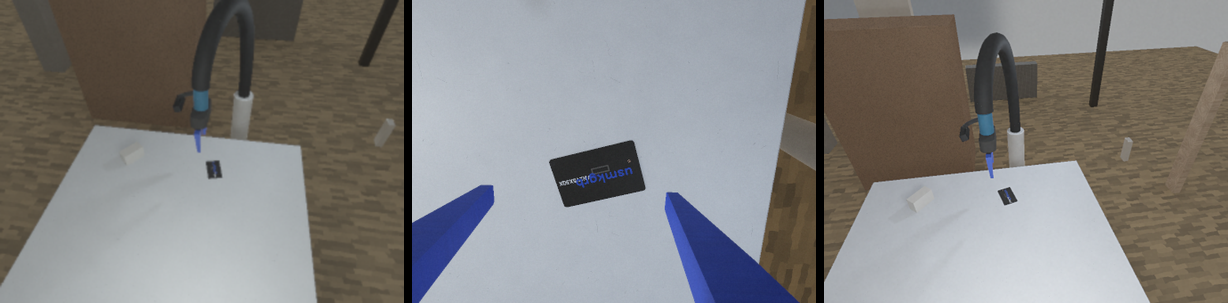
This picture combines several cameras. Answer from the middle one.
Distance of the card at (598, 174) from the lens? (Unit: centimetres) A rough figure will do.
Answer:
I'd say 29 centimetres.
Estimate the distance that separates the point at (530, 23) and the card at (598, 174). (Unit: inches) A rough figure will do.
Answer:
Best guess: 6 inches.
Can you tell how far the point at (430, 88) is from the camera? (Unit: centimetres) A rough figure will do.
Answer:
Looks like 27 centimetres.
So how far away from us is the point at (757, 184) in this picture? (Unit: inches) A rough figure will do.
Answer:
It's roughly 11 inches from the lens.
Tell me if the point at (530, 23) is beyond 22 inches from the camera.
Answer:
no
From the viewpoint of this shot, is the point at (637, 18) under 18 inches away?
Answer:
yes
